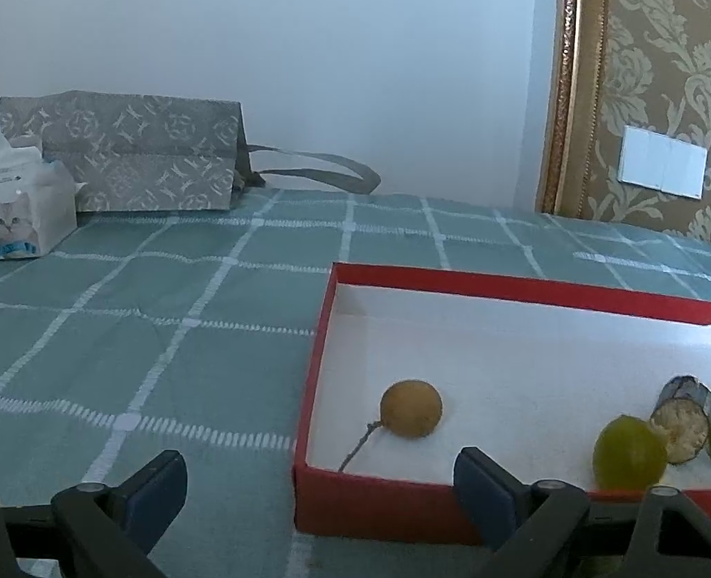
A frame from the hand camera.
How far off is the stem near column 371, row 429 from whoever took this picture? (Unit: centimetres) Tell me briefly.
Depth: 21.8 centimeters.
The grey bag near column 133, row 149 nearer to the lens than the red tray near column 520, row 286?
no
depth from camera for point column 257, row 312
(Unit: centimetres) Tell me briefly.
33.5 centimeters from the camera.
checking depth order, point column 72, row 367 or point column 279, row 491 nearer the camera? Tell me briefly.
Point column 279, row 491, it seems.
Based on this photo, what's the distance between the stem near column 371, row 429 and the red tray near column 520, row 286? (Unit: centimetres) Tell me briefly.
16.6 centimeters or so.
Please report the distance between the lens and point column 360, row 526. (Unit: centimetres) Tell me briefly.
The depth is 16.8 centimeters.
